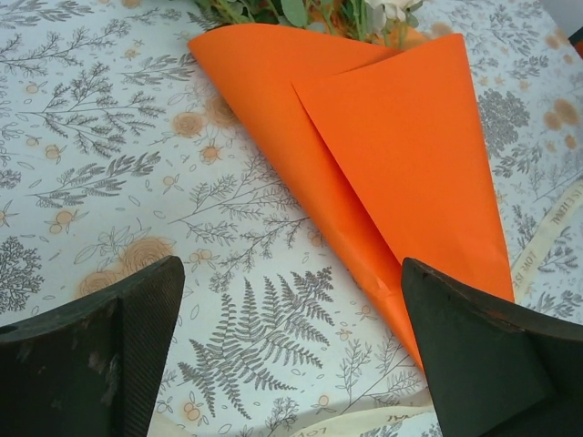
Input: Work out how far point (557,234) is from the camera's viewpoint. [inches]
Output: 17.3
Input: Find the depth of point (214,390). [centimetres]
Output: 28.1
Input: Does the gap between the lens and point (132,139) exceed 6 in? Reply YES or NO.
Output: YES
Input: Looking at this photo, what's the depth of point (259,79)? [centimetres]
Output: 34.1
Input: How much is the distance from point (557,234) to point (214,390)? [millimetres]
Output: 440
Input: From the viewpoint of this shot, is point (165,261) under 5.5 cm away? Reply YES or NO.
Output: NO
